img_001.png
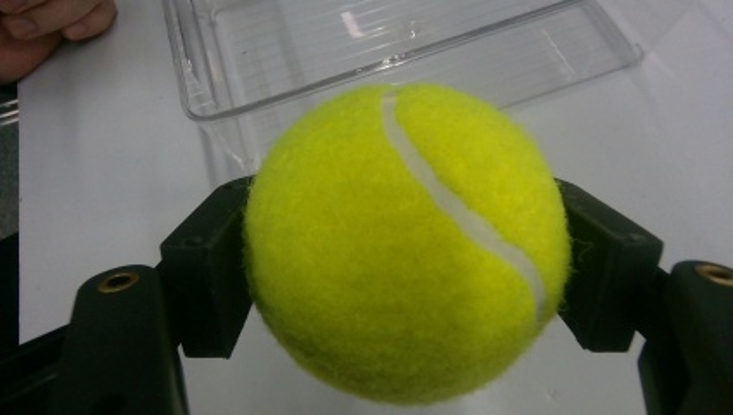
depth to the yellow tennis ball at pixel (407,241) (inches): 2.4
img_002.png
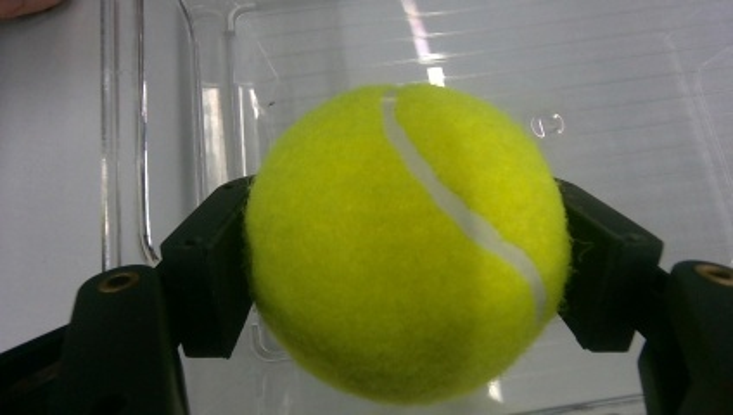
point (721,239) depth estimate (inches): 5.9
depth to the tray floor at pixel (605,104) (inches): 6.3
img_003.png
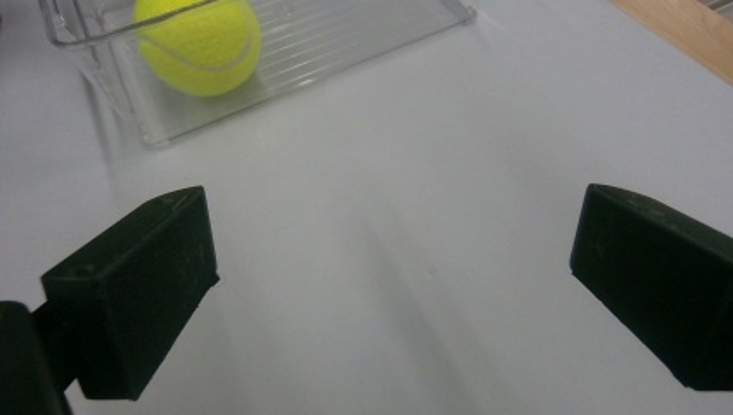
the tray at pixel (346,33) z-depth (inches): 11.0
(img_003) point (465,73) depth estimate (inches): 10.2
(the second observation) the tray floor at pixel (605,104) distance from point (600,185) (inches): 1.4
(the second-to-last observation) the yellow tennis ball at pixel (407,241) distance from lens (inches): 2.5
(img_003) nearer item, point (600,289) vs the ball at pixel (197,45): point (600,289)
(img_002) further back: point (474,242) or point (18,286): point (18,286)
